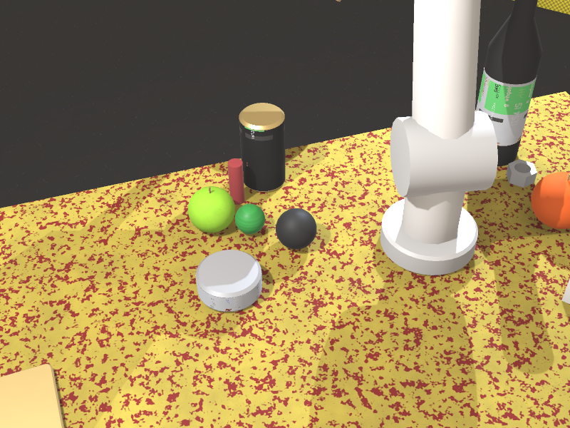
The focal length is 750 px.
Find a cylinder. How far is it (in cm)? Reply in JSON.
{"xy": [236, 180], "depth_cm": 108.4}
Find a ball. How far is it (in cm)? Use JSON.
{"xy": [250, 218], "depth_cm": 103.9}
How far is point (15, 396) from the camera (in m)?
0.85
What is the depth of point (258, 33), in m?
3.39
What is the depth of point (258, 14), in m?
3.52
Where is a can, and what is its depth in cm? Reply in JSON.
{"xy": [263, 146], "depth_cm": 107.4}
